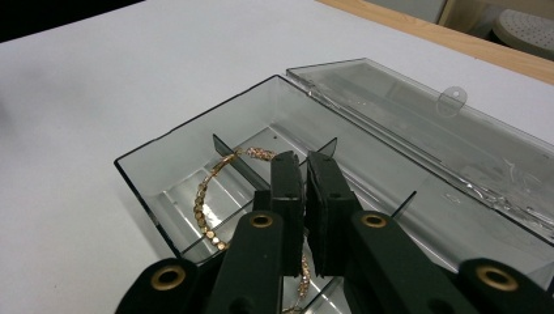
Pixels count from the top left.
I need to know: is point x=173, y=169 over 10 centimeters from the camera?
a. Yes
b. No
a. Yes
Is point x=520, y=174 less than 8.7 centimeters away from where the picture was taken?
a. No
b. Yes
a. No
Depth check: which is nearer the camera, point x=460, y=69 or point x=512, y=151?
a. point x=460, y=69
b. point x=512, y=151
b. point x=512, y=151
